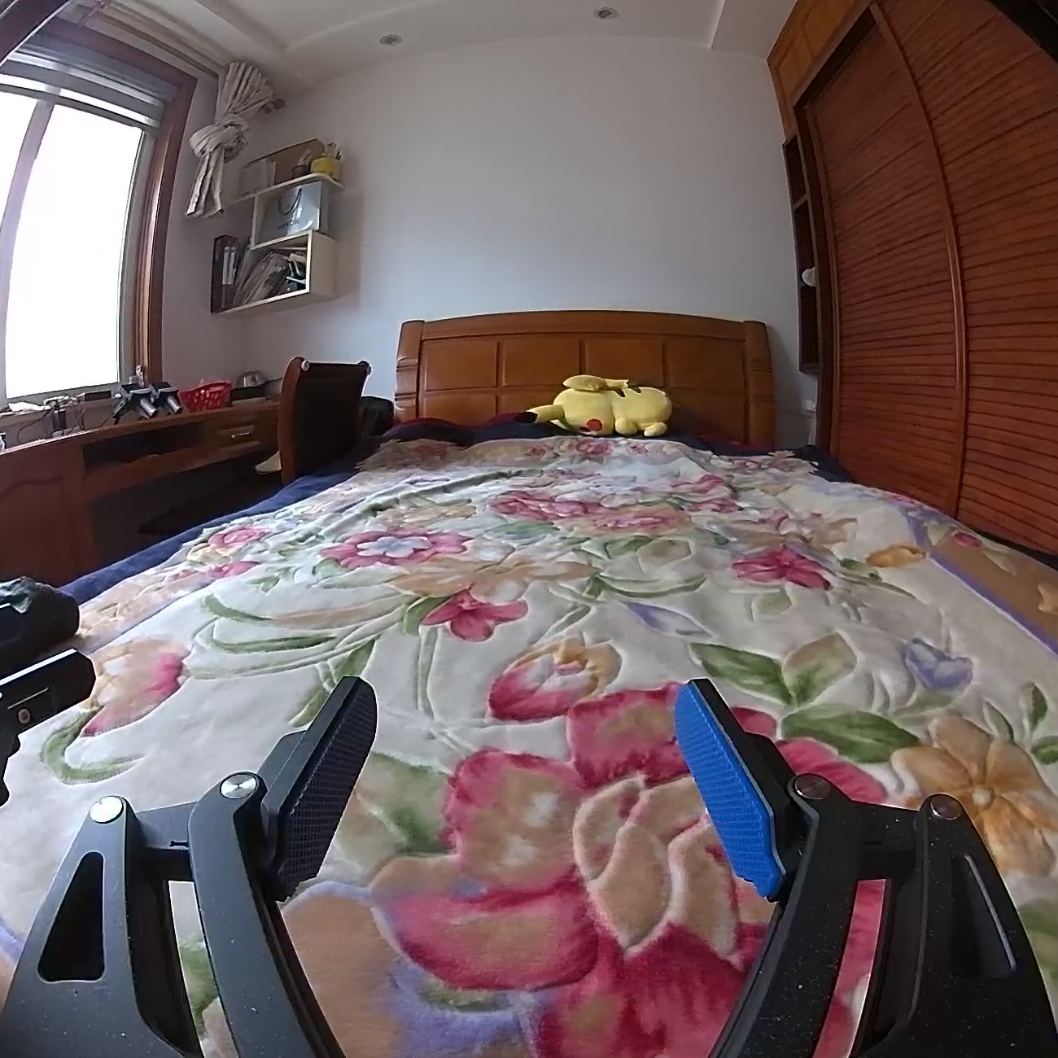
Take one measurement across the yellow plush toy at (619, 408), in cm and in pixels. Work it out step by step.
Real size ~ 36.3 cm
Opposite edges: (555, 399), (669, 416)
Size in pixels = sqrt((669 - 555)**2 + (416 - 399)**2) = 115 px
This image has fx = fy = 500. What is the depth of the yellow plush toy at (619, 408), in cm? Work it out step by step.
Depth = focal length * real size / size in pixels = 500 * 36.3 / 115 = 157.8 cm
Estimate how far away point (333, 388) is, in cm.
145.8
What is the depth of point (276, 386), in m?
2.016
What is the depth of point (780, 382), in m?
1.643
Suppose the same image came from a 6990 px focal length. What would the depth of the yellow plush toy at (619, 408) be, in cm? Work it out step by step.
Depth = focal length * real size / size in pixels = 6990 * 36.3 / 115 = 2206.4 cm
